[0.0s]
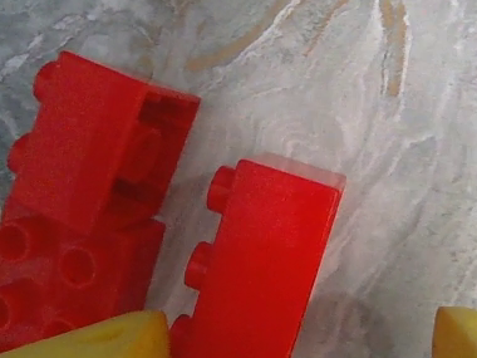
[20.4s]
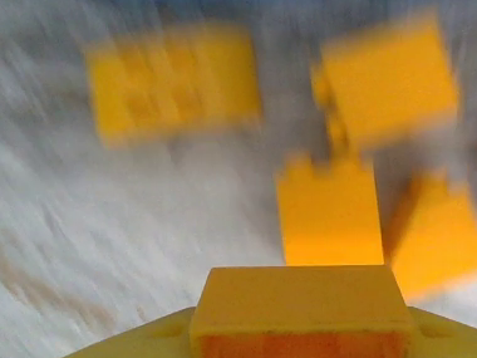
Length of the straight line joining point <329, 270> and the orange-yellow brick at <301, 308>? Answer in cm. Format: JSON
{"answer_cm": 1.2}

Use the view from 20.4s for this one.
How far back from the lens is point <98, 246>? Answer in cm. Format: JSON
{"answer_cm": 20.1}

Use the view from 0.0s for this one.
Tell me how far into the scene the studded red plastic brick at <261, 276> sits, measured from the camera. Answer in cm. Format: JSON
{"answer_cm": 9.9}

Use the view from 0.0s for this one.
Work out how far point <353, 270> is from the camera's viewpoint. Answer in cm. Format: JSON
{"answer_cm": 11.6}

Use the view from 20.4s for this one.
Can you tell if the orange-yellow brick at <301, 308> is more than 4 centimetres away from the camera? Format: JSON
{"answer": true}

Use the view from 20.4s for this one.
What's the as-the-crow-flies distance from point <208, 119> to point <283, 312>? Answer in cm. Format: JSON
{"answer_cm": 10.9}

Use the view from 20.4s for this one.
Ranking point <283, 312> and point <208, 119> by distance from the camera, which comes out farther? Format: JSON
{"answer": "point <208, 119>"}

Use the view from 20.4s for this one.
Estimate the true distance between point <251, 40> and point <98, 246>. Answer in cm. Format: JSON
{"answer_cm": 10.0}

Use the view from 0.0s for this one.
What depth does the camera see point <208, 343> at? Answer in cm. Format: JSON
{"answer_cm": 10.2}

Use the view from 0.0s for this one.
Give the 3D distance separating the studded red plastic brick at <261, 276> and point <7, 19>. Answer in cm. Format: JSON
{"answer_cm": 9.7}

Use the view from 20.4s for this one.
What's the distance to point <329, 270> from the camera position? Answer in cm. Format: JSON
{"answer_cm": 8.4}

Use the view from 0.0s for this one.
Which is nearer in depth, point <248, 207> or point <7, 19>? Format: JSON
{"answer": "point <248, 207>"}

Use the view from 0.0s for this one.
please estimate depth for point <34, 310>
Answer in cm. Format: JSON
{"answer_cm": 11.4}

